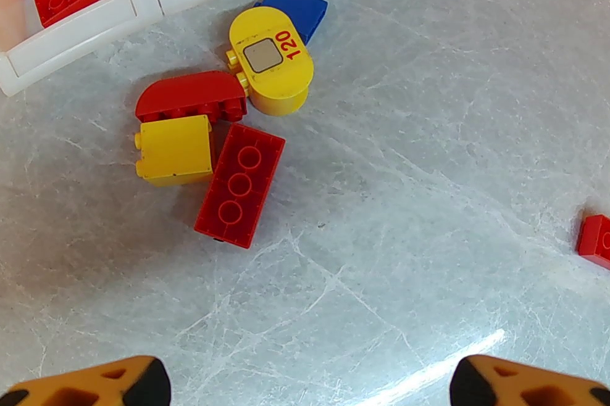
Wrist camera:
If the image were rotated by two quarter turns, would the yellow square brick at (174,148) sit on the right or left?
right

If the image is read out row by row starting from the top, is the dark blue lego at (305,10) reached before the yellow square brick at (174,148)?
yes

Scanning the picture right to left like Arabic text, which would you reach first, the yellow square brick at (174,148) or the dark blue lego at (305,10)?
the dark blue lego

